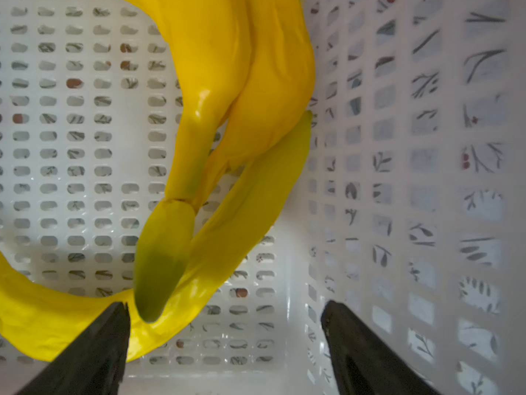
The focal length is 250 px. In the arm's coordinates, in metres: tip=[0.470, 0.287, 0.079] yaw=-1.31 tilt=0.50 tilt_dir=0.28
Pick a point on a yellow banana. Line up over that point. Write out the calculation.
Yellow banana: pixel (40, 316)
Spot straight below the gripper: (229, 281)
Error right in the image ≈ -0.096 m
Error up in the image ≈ -0.015 m
Image right, in the arm's axes = (cos(yaw), sin(yaw)) = (cos(-1.31), sin(-1.31)) = (0.258, -0.966)
Image up, in the arm's axes = (-sin(yaw), cos(yaw)) = (0.966, 0.258)
Move = error right · image right + error up · image up = -0.096 · (0.258, -0.966) + (-0.015) · (0.966, 0.258) = (-0.039, 0.089) m
Goal = tip + move = (0.470, 0.287) + (-0.039, 0.089) = (0.431, 0.376) m
Length of the move = √((-0.039)² + 0.089²) = 0.097 m
Lined up before moving (within 0.02 m)? 0.097 ≥ 0.02, so no
